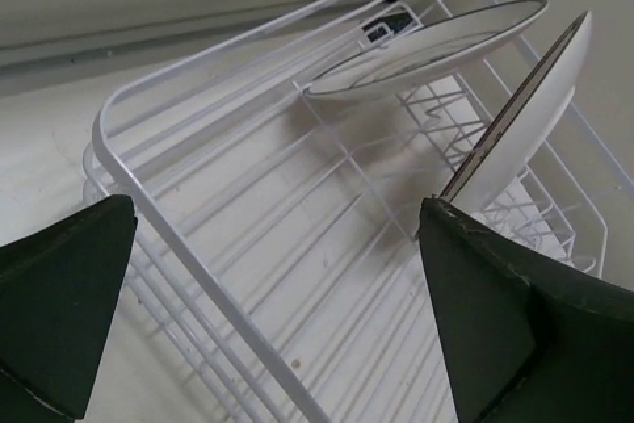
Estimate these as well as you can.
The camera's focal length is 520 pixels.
The horizontal direction the white plate at pixel (414, 67) must move in the image to reach the rack at pixel (277, 263) is left.
the on-screen vertical direction for getting the rack at pixel (277, 263) to the white plate at pixel (414, 67) is up
